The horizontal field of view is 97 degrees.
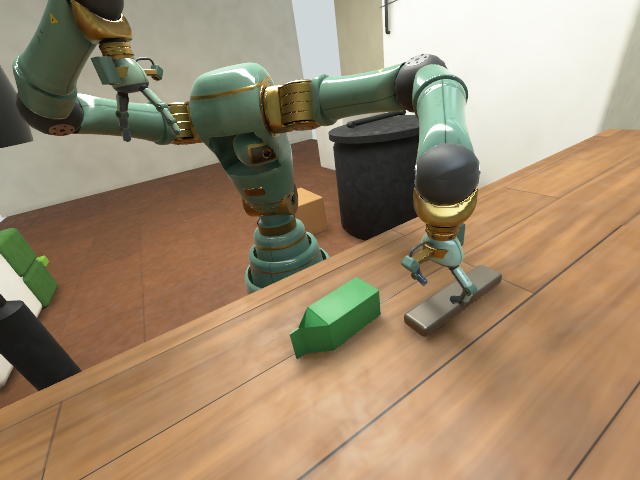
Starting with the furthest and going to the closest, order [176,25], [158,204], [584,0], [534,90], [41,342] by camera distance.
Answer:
[176,25]
[158,204]
[534,90]
[584,0]
[41,342]

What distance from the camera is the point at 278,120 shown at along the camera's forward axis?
2.096ft

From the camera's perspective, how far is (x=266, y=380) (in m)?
0.362

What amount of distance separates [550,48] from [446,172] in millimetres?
1777

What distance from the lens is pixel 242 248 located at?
2.199 m

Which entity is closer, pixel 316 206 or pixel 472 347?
pixel 472 347

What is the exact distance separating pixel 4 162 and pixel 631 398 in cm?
611.7

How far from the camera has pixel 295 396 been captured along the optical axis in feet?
1.108

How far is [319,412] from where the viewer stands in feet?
1.040

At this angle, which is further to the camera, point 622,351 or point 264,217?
point 264,217

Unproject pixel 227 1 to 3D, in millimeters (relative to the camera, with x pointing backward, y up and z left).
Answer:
(-4622, 3882, 1506)

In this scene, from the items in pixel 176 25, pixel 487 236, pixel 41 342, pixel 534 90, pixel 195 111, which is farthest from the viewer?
pixel 176 25

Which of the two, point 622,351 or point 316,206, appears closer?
point 622,351

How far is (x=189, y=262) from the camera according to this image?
6.985 feet

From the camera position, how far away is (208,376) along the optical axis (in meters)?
0.381

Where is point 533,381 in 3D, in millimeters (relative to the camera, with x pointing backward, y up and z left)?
(-312, -155, -235)

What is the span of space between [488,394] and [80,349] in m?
1.896

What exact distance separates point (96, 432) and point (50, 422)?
0.077m

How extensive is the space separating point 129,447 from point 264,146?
587mm

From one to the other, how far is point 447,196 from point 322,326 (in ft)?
0.704

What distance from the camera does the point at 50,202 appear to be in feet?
14.324

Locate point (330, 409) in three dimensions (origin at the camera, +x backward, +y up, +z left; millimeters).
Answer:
(-318, -190, -12)

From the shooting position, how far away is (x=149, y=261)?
7.352 feet
